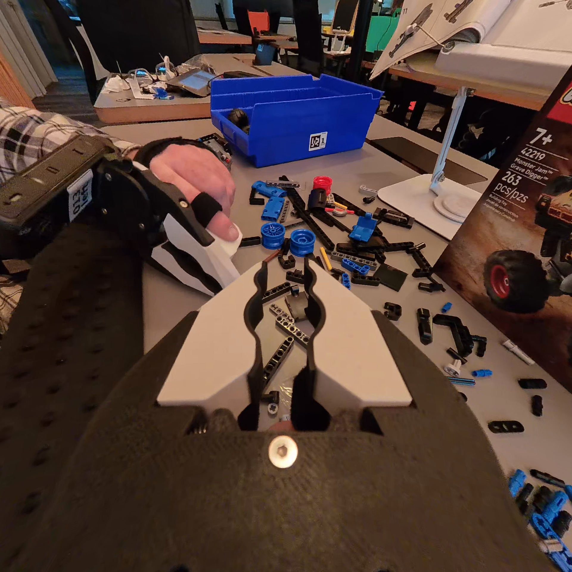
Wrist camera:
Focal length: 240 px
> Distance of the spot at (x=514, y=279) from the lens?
21.0 cm
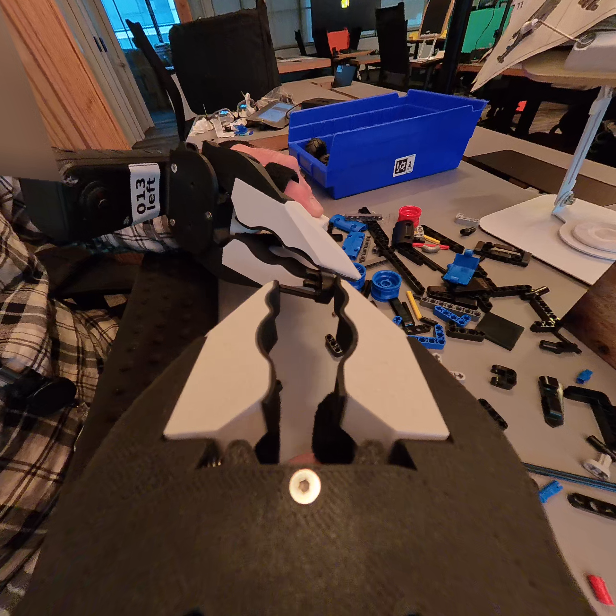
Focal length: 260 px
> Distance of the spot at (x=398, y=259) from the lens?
30.8 cm
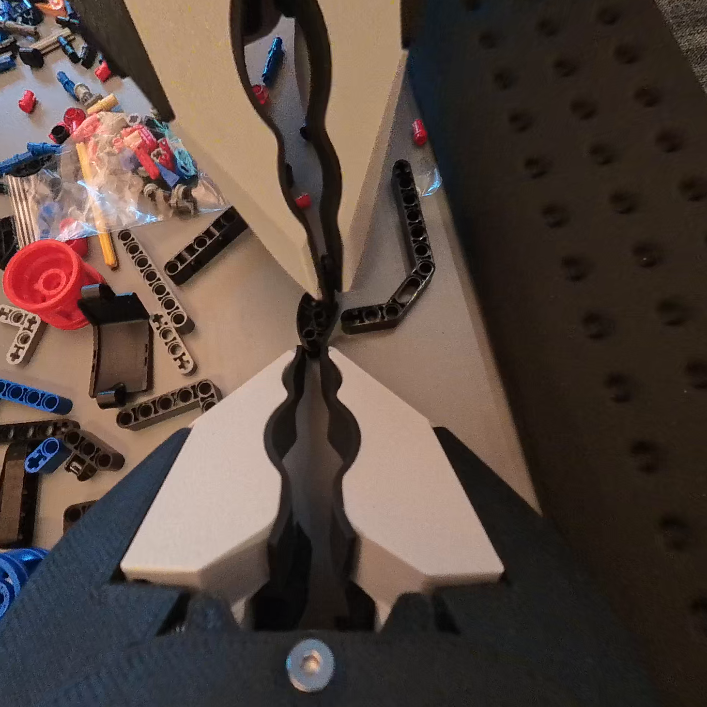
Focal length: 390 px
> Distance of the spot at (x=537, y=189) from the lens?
15.8 cm
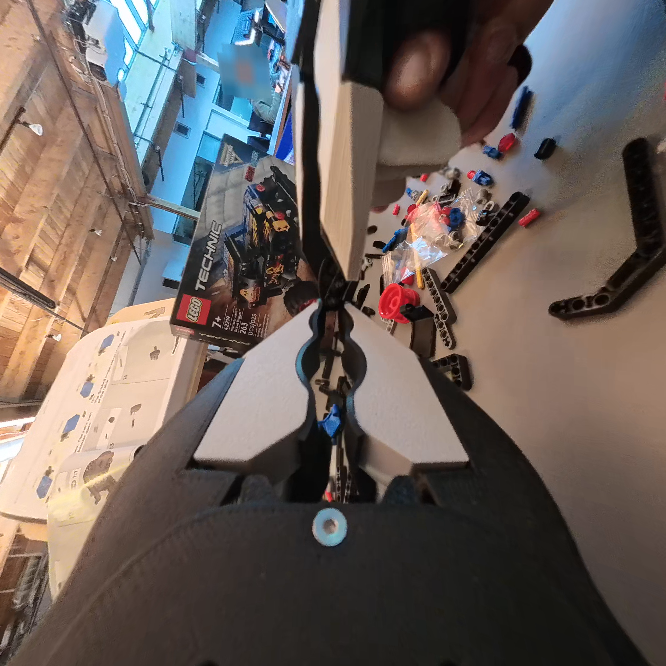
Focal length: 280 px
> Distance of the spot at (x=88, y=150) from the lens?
467.5 cm
